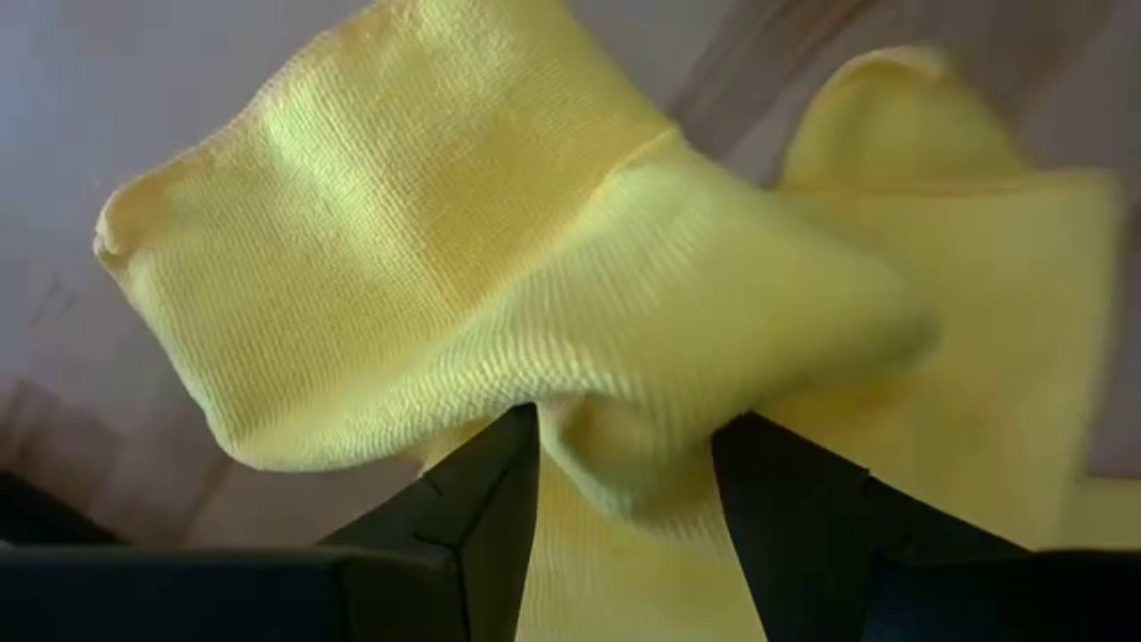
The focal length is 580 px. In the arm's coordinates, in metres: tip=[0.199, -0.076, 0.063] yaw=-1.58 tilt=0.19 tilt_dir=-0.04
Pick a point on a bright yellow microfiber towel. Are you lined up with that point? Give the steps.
Bright yellow microfiber towel: pixel (450, 243)
Spot straight below the gripper: (606, 347)
Offset right in the picture ≈ -0.045 m
Offset up in the picture ≈ 0.034 m
Picture right, in the arm's axes = (cos(yaw), sin(yaw)) = (cos(-1.58), sin(-1.58)) = (-0.009, -1.000)
Picture up, in the arm's axes = (-sin(yaw), cos(yaw)) = (1.000, -0.009)
Move = offset right × picture right + offset up × picture up = -0.045 × (-0.009, -1.000) + 0.034 × (1.000, -0.009) = (0.034, 0.045) m
New position = tip + move = (0.199, -0.076) + (0.034, 0.045) = (0.233, -0.031) m
Length of the move = √(0.034² + 0.045²) = 0.056 m
Lined up (within 0.02 m)? 0.056 ≥ 0.02, so no
